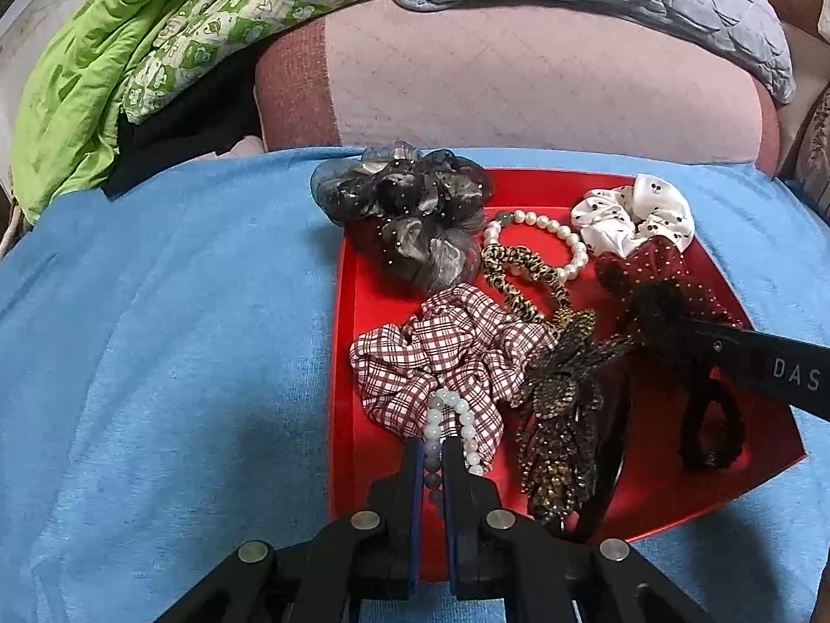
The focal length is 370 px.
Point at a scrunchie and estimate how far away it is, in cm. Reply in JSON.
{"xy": [460, 344], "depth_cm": 15.6}
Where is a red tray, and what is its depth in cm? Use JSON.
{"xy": [658, 496], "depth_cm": 13.9}
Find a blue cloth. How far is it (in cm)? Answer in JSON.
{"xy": [144, 362], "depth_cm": 18.3}
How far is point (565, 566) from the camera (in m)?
0.060
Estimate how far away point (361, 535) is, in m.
0.067
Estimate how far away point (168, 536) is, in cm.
12.7
